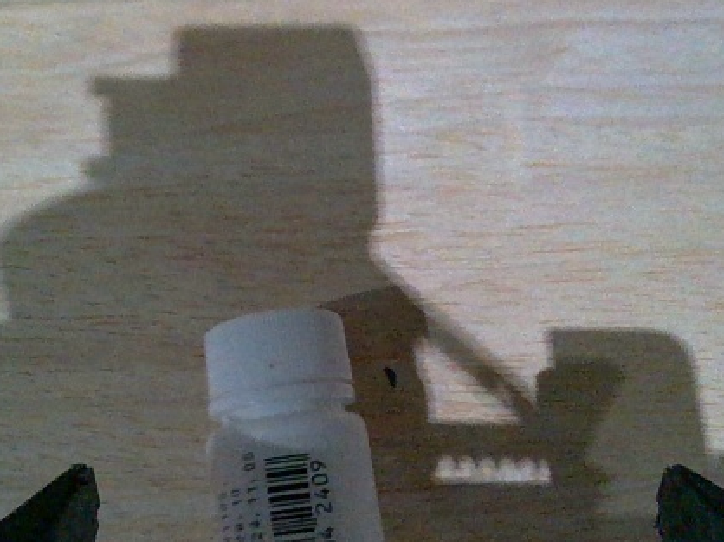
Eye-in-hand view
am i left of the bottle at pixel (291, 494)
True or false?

false

